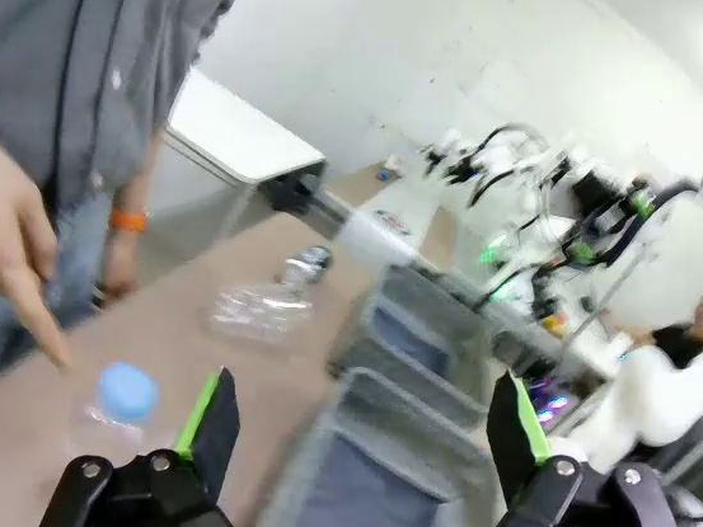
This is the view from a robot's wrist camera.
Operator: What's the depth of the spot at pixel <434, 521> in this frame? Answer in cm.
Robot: About 47 centimeters.
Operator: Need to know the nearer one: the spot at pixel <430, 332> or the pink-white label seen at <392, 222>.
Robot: The spot at pixel <430, 332>.
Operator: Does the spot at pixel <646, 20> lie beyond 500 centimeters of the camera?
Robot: No.
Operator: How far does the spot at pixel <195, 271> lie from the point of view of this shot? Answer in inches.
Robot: About 24 inches.
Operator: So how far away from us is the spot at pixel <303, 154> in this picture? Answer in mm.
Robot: About 1393 millimeters.
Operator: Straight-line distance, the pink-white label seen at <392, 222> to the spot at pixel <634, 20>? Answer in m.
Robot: About 2.35 meters.
